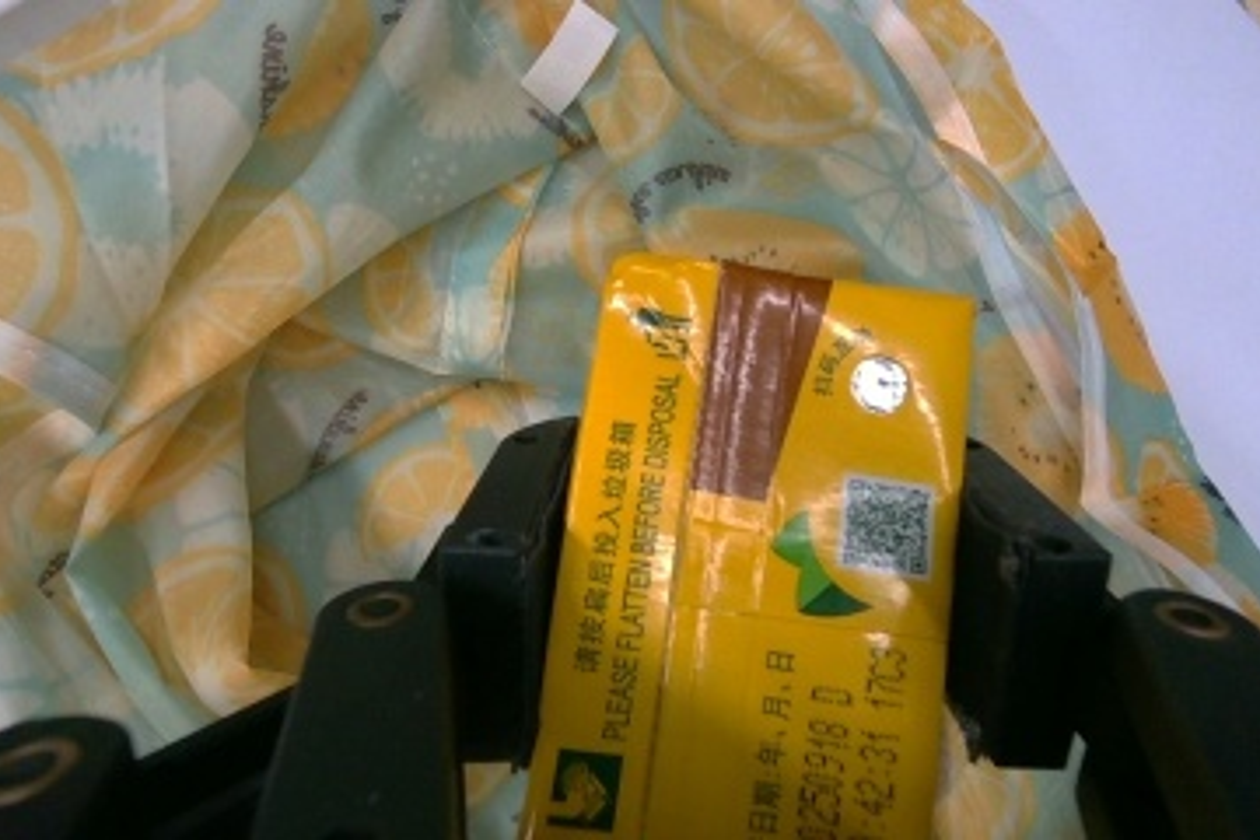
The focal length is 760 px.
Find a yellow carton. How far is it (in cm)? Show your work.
Position in the image: (747, 687)
Edge pixels: (565, 541), (950, 594)
Span in pixels = sqrt((950 - 565)^2 + (594 - 541)^2) = 389 px
Real span ≈ 3.3 cm
Distance = focal length * real span / span in pixels = 760 * 3.3 / 389 = 6.4 cm
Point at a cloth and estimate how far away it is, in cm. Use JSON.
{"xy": [278, 229], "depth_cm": 13.0}
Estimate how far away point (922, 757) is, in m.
0.061
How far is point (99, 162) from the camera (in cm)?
11.2
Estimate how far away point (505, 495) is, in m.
0.079
